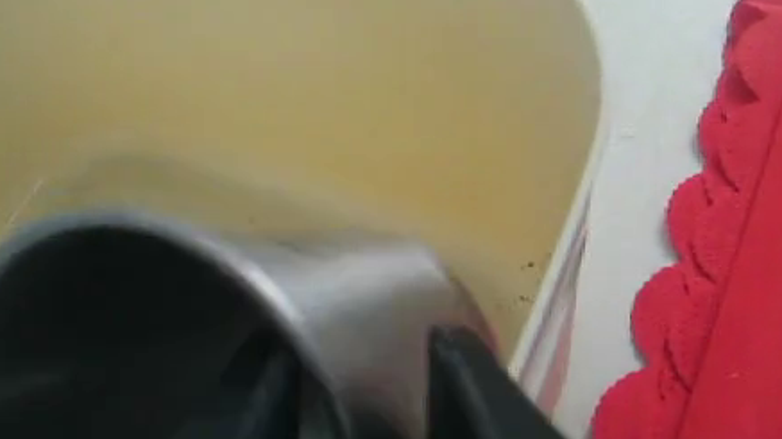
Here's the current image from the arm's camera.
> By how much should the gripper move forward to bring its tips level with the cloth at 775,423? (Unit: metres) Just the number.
0.112
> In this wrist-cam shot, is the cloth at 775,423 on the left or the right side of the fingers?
right
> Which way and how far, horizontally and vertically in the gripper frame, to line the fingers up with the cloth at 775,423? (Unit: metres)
right by 0.118, down by 0.090
